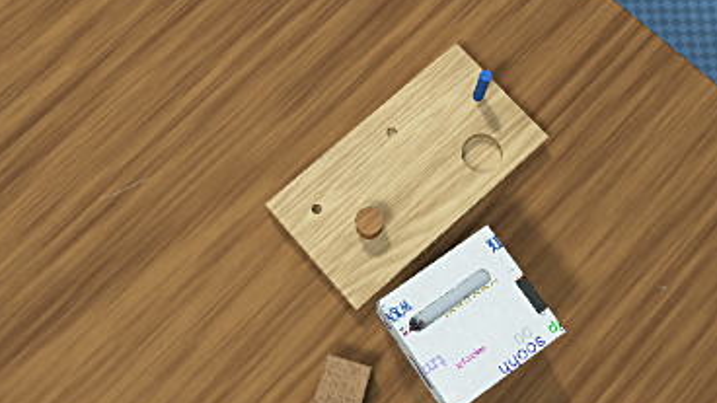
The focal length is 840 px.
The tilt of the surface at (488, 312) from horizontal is 0 deg.
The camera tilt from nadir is 12 deg.
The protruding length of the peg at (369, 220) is 2 centimetres.
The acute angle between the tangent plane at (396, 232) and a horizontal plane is 0 deg.
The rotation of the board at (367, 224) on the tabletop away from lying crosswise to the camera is 41 deg.
